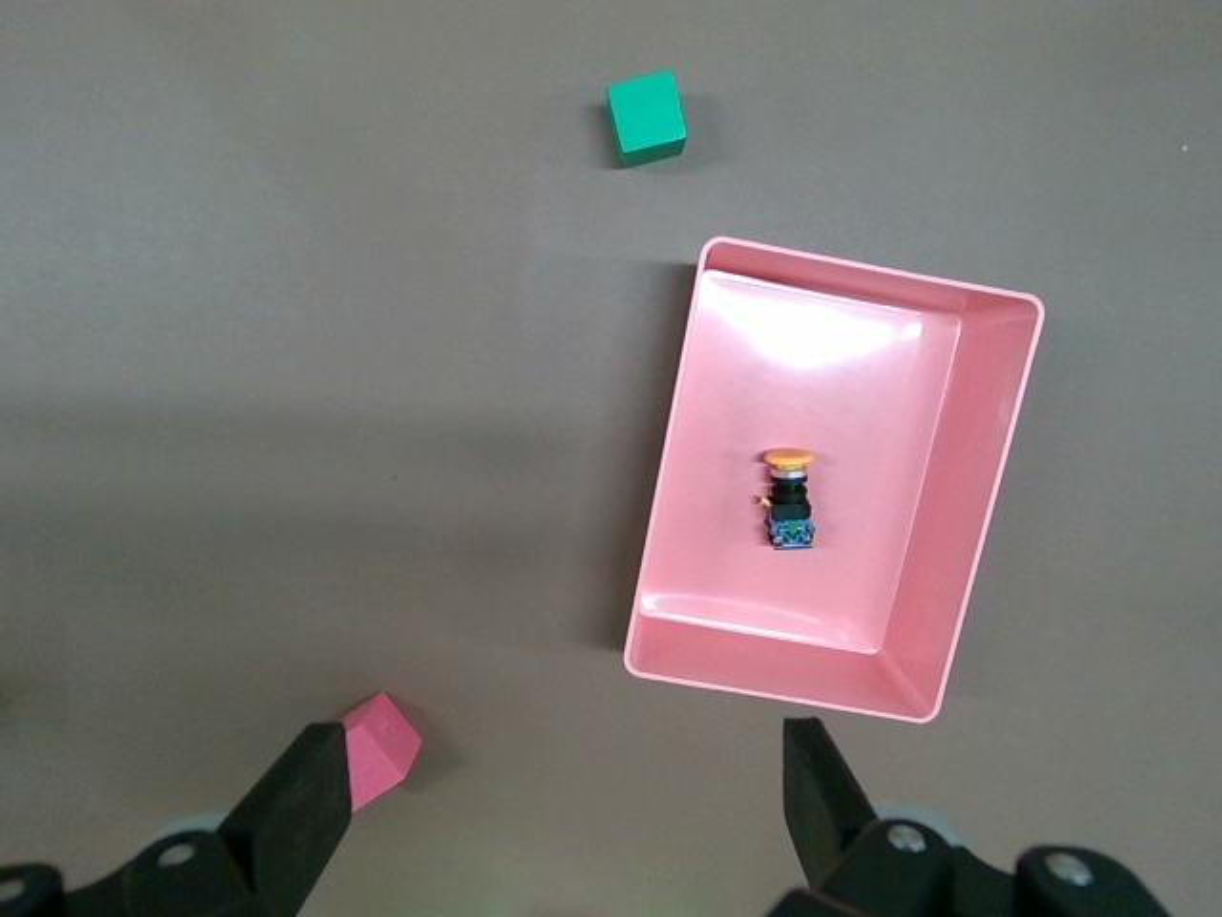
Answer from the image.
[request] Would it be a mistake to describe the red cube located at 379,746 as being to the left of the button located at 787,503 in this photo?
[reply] No.
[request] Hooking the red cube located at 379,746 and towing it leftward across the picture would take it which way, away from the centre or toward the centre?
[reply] Away from the centre.
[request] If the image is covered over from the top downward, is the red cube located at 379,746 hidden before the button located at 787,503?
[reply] No.
